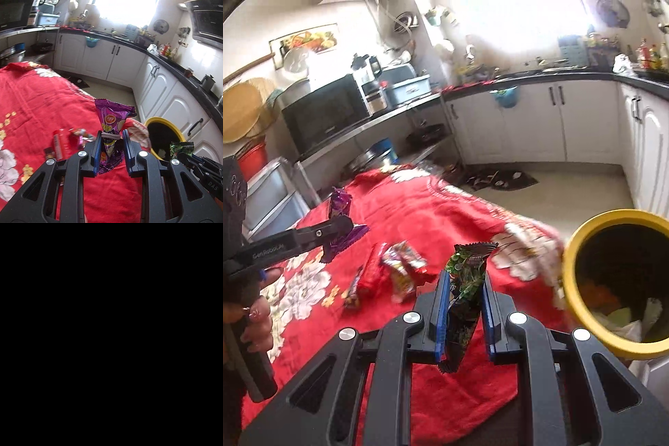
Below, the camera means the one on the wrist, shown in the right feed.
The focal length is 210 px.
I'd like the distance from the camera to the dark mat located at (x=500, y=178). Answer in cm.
Around 155.7 cm.
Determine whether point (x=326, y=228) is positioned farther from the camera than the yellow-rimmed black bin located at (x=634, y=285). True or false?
false
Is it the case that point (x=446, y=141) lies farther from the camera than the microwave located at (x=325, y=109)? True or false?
true
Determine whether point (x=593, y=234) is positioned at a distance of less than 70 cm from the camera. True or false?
true
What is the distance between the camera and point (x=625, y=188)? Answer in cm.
Looks like 96.6 cm.
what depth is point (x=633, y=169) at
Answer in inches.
The camera is 29.3 in from point (x=633, y=169).
